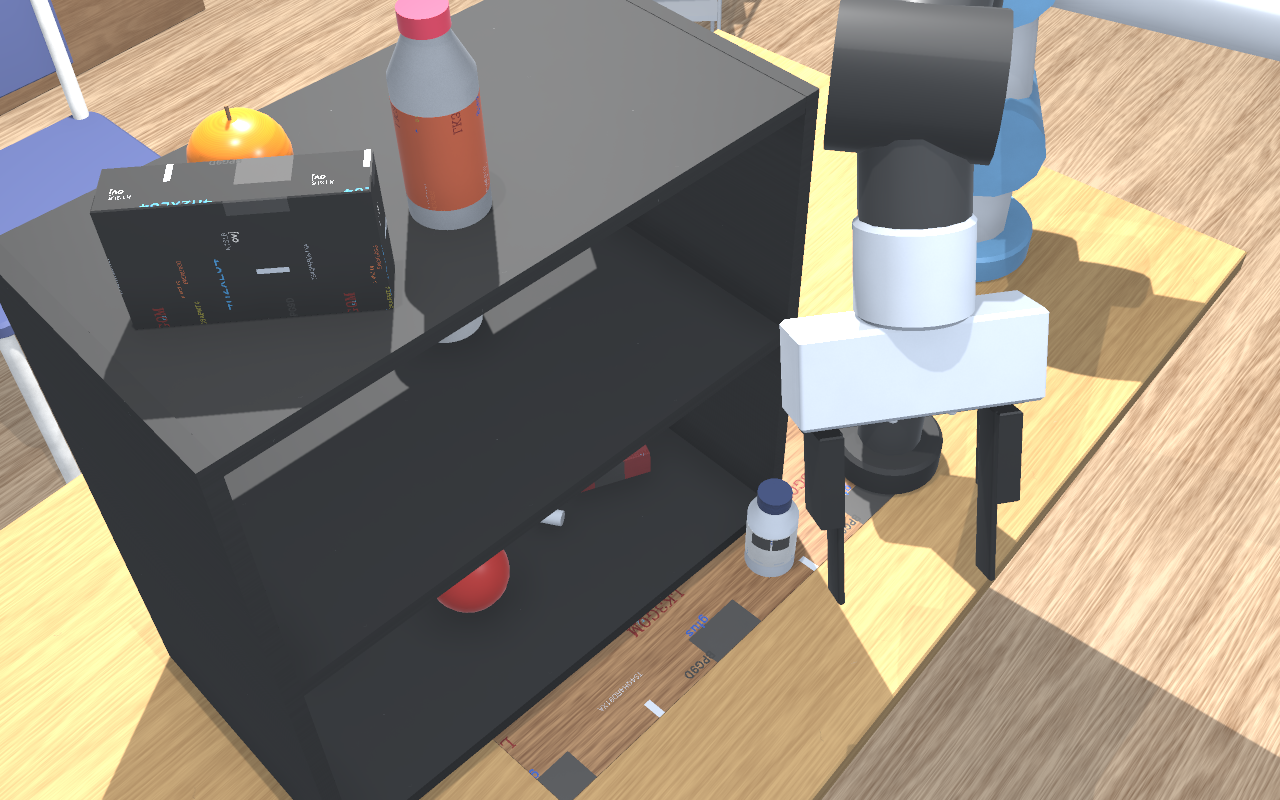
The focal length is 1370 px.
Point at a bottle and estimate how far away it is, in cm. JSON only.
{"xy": [438, 119], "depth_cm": 78.5}
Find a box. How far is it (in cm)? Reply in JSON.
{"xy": [246, 238], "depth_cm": 74.7}
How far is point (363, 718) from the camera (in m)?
1.111
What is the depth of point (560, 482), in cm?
99.2
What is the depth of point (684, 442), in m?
1.312
